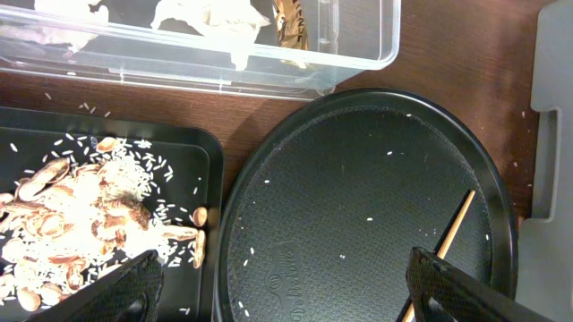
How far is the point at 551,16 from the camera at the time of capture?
41.2cm

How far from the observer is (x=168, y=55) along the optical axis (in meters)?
0.21

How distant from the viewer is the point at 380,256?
321 millimetres

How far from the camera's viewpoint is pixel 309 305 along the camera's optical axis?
0.29 m

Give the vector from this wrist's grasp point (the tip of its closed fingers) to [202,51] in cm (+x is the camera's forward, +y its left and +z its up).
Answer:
(10.7, 5.8, 11.1)

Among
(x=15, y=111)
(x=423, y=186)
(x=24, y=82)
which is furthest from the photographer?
(x=423, y=186)

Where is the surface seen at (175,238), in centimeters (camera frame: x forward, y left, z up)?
(25.8, 9.9, -6.8)

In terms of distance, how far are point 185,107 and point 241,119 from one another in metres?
0.05

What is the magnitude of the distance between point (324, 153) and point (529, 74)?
1.142 feet

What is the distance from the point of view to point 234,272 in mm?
274

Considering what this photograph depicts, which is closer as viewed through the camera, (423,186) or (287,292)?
(287,292)

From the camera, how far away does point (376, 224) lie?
0.32 metres

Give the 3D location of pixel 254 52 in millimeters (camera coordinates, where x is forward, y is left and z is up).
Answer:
(194, 21, 73)

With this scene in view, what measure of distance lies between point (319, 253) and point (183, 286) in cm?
13.4

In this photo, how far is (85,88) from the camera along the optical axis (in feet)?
0.83

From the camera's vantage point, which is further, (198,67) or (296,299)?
(296,299)

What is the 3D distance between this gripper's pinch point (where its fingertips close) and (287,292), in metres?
0.22

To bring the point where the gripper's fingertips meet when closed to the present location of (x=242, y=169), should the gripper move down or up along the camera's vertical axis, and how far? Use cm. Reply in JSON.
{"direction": "up", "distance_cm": 2.7}

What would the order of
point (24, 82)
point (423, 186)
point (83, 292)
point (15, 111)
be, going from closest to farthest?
point (83, 292), point (15, 111), point (24, 82), point (423, 186)

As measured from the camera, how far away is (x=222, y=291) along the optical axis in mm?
260

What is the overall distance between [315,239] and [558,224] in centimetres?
30.4

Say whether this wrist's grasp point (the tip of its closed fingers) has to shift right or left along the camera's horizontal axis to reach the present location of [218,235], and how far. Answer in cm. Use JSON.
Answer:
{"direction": "left", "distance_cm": 5.7}

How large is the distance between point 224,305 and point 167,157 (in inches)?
5.65

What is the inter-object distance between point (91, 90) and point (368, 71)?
11.12 inches

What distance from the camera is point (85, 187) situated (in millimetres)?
238

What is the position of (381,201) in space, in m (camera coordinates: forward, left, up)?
(0.325, -0.106, -0.045)

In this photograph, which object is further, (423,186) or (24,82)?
(423,186)
